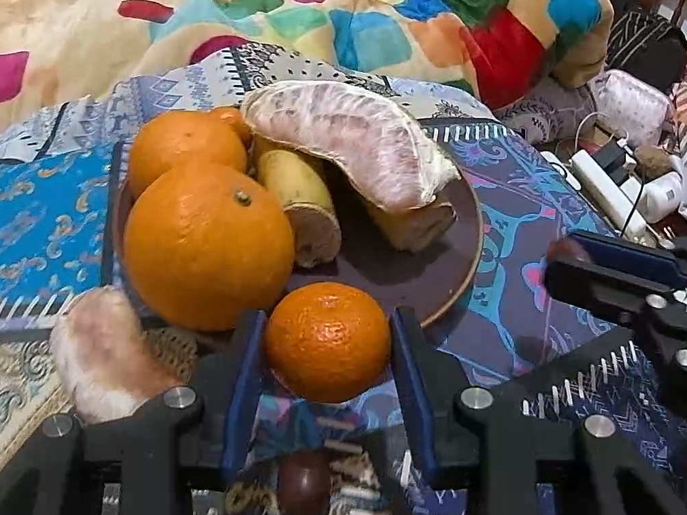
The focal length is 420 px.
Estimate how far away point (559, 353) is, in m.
0.183
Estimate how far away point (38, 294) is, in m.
0.173
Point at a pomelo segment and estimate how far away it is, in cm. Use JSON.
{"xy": [105, 360], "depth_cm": 14.1}
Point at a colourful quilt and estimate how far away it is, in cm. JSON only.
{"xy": [261, 6], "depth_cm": 58.4}
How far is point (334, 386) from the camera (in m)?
0.103
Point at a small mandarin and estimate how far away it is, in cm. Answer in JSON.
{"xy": [329, 343], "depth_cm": 10.4}
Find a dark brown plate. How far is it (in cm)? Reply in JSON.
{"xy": [397, 264], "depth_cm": 20.6}
